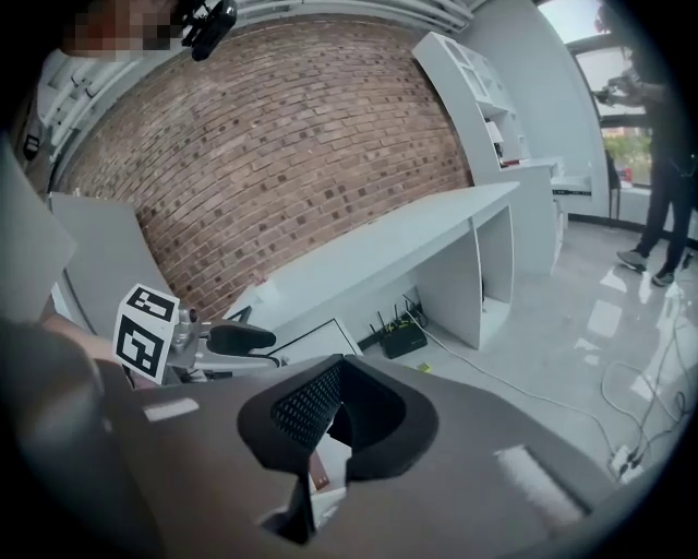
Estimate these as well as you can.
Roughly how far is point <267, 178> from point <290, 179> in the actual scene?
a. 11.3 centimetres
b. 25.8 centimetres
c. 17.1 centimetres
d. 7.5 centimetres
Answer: a
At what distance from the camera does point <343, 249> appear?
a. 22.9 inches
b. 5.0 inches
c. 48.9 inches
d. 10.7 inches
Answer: a
